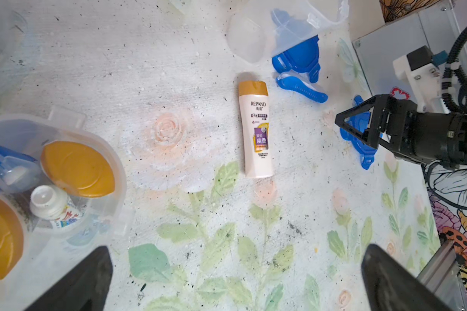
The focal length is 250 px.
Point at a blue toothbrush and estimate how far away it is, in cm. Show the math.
Position in the image: (7, 168)
Opposite edges: (7, 192), (20, 153)
Span in pixels = sqrt((20 - 7)**2 + (192 - 153)**2) = 41 px
Actual span ~ 2.1 cm
Depth = focal length * actual span / span in pixels = 250 * 2.1 / 41 = 12.8 cm
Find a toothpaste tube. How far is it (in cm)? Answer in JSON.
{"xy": [53, 207], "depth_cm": 14.8}
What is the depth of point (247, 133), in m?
0.33
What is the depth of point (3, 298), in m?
0.20
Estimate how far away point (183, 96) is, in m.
0.30
